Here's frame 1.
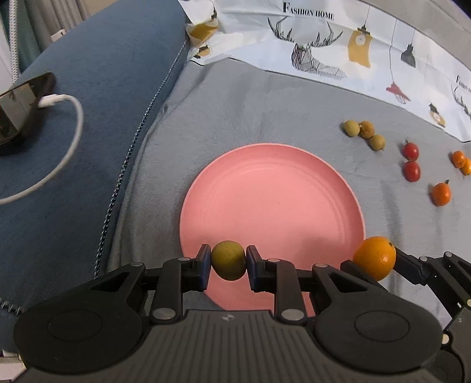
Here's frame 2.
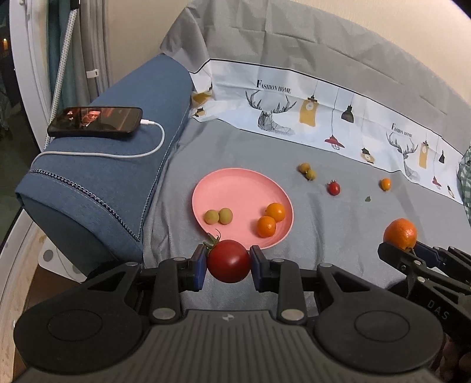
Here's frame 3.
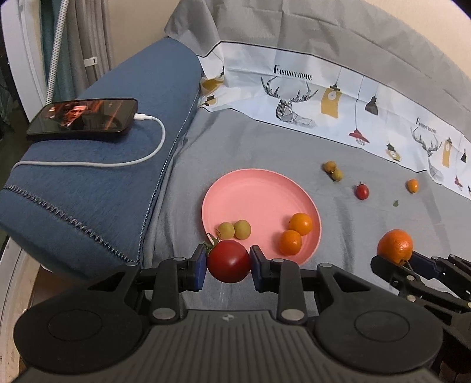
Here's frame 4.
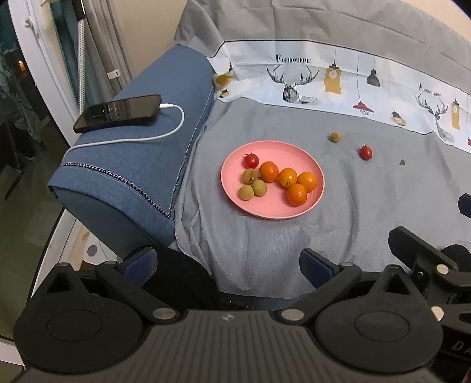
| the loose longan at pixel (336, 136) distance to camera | 19 in. |
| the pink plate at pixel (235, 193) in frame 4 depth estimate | 16 in. |
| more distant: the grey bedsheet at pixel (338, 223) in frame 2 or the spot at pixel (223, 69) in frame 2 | The spot at pixel (223, 69) in frame 2. |
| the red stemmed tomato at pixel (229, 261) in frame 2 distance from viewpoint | 5 in. |
